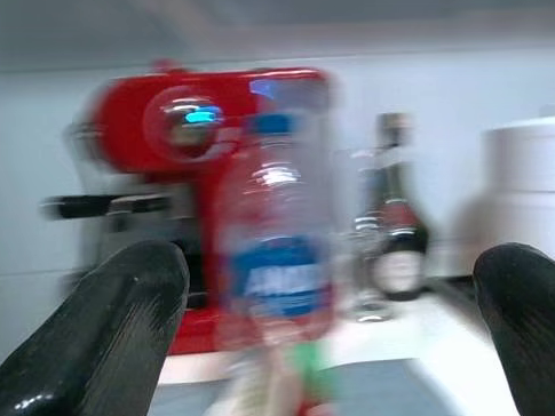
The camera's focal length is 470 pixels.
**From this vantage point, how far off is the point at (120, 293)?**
I'd estimate 71 mm.

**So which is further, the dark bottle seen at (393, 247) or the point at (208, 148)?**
It would be the dark bottle seen at (393, 247).

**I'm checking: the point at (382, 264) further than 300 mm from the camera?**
Yes.

